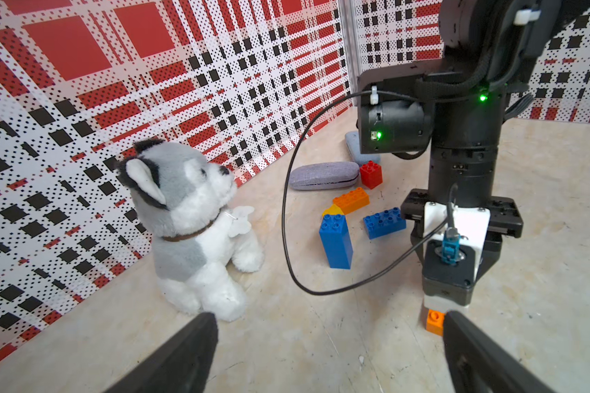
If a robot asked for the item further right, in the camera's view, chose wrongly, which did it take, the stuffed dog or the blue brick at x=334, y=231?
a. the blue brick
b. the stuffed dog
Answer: b.
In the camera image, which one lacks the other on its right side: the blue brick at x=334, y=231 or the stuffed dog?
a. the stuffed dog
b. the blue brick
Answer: b.
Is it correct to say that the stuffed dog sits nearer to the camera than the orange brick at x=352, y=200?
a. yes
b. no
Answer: a.
